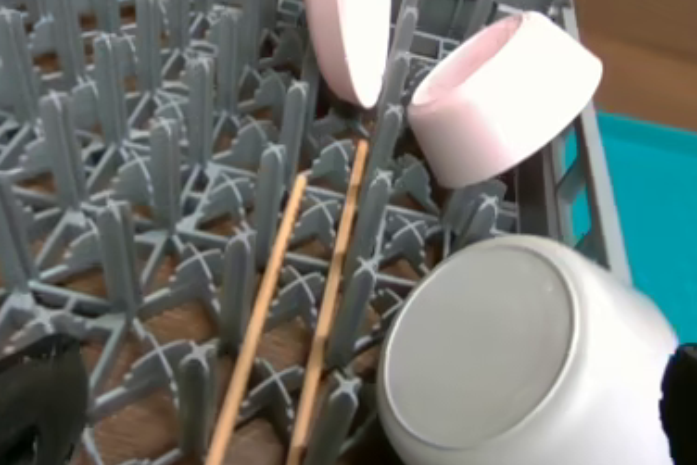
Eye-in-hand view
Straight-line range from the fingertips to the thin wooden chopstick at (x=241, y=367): 202 millimeters.
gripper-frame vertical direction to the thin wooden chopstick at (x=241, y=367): Down.
